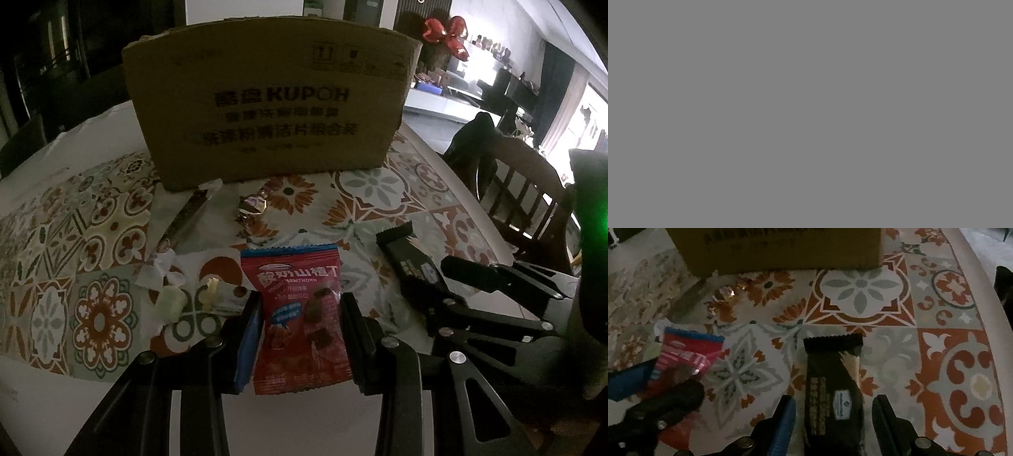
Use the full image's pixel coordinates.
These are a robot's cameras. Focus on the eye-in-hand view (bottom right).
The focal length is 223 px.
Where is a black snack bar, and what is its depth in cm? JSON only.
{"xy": [834, 399], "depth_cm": 13.1}
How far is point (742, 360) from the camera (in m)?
0.165
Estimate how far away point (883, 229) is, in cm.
16.6
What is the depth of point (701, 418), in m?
0.140
